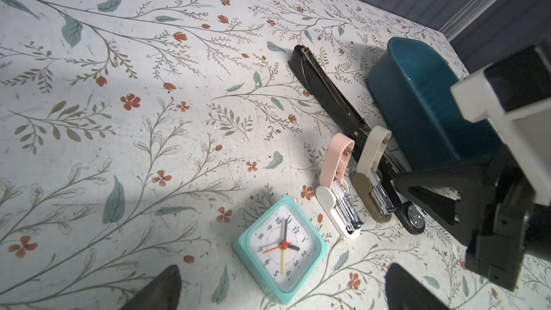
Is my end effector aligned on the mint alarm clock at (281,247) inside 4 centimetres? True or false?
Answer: False.
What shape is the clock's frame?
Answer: The clock's frame is square with rounded corners.
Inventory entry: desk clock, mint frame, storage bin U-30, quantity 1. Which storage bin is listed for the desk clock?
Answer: The desk clock is listed in storage bin U-30.
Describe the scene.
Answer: A few objects sit on a light surface printed with flowers and leaves, including a small clock, two small staplers, a long black object and a blue-teal bin. Part of a black and white gripper reaches in from the right.
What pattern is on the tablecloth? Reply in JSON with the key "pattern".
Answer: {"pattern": "floral"}
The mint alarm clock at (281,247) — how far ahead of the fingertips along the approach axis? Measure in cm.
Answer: 6.3 centimetres.
